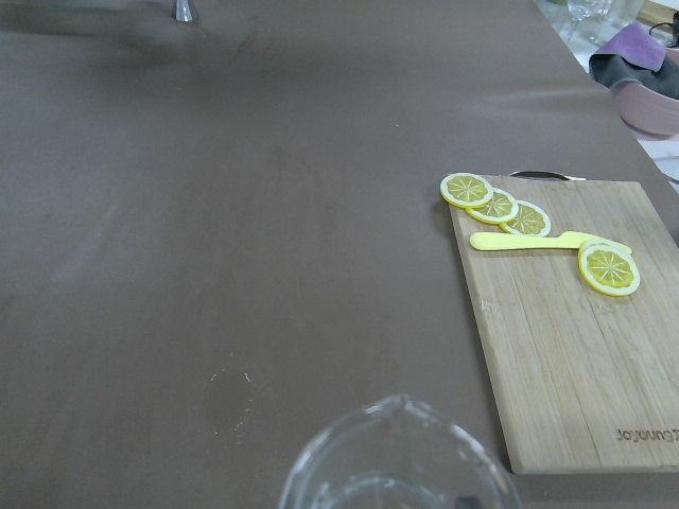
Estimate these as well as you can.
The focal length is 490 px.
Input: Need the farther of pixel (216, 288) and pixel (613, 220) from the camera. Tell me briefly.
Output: Pixel (613, 220) lies farther out.
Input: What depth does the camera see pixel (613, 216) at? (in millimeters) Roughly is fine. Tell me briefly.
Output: That's 547 mm.
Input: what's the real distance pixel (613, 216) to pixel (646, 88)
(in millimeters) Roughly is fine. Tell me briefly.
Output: Approximately 378 mm.
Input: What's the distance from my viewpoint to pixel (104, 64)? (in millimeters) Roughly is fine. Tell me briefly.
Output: I'd say 681 mm.
